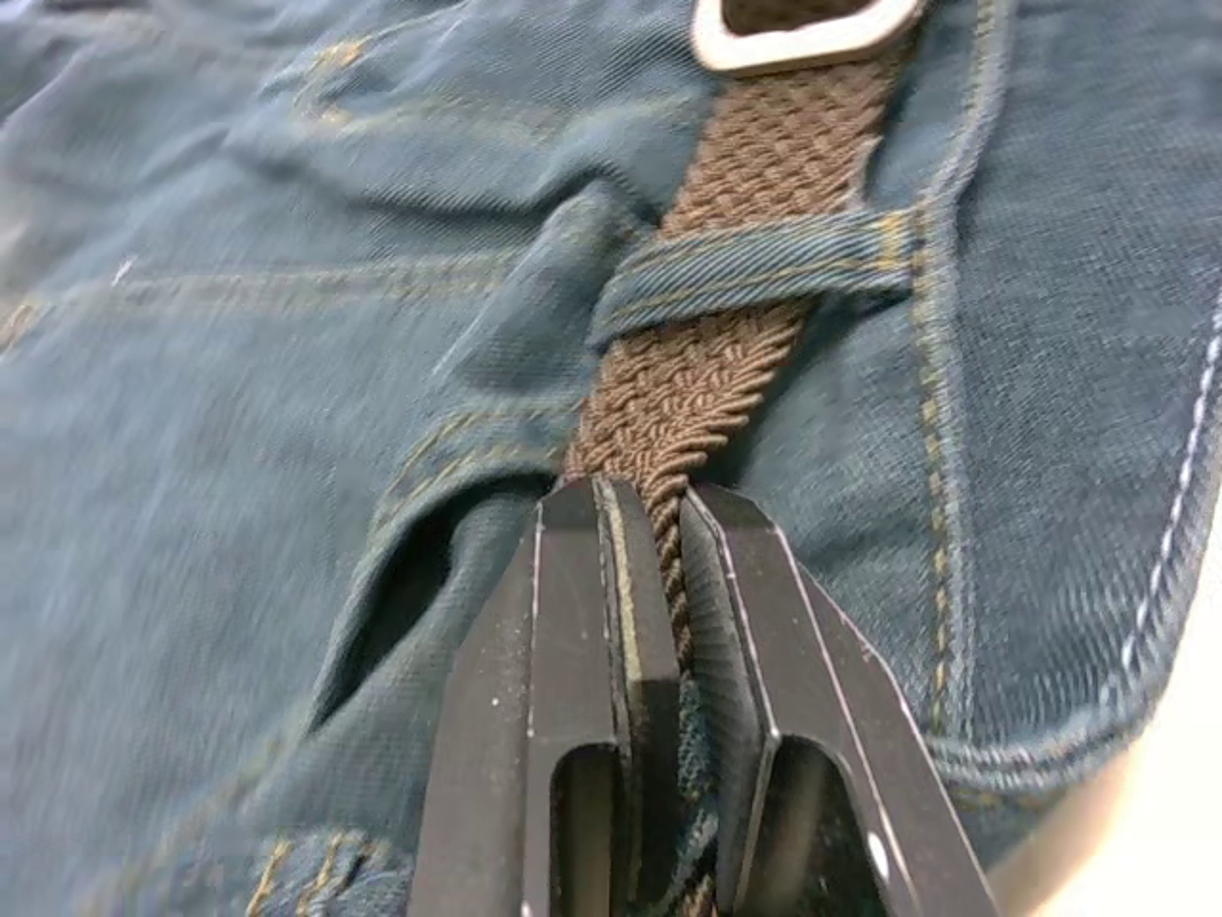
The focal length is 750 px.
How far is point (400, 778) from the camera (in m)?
0.08
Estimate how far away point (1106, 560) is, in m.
0.08
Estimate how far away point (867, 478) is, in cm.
9.5
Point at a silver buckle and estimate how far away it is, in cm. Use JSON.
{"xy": [854, 37], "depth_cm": 12.6}
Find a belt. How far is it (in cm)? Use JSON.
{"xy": [631, 644], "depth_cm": 6.5}
